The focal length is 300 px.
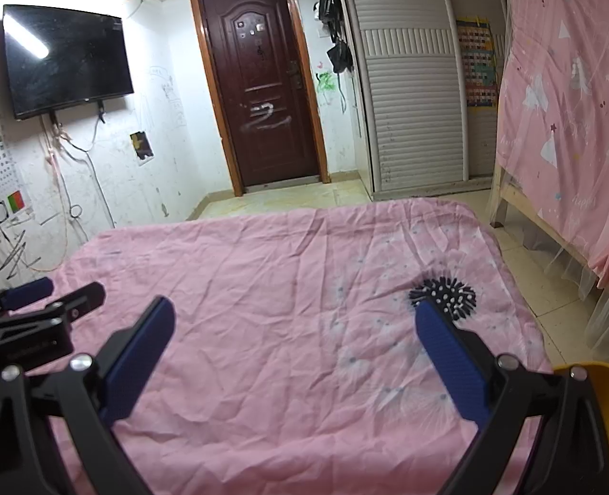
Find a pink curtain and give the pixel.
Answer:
[586, 111]

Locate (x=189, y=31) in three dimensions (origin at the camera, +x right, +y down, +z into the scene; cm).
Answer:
(-101.3, -187.8, 192.5)

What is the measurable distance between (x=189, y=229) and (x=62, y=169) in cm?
117.1

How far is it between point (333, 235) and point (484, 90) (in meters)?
2.196

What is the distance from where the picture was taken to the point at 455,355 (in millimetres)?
80

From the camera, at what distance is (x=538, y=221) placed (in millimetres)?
1090

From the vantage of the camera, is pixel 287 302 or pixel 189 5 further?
pixel 189 5

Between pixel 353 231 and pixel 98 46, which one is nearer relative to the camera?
pixel 353 231

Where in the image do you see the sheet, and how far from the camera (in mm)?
(271,283), 256 mm

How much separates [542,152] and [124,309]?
1.538 m

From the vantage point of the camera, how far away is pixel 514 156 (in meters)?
1.209

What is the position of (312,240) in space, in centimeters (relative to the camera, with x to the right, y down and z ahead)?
(0.8, -0.7, 30.2)

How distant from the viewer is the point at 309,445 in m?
0.127

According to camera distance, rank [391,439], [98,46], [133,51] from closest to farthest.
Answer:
[391,439] < [98,46] < [133,51]

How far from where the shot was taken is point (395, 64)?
5.185 feet

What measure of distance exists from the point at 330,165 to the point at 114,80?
1.943 meters

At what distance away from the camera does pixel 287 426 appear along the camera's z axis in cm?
14.1

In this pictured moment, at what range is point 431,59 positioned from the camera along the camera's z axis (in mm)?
1539

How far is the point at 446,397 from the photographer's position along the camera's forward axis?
135mm
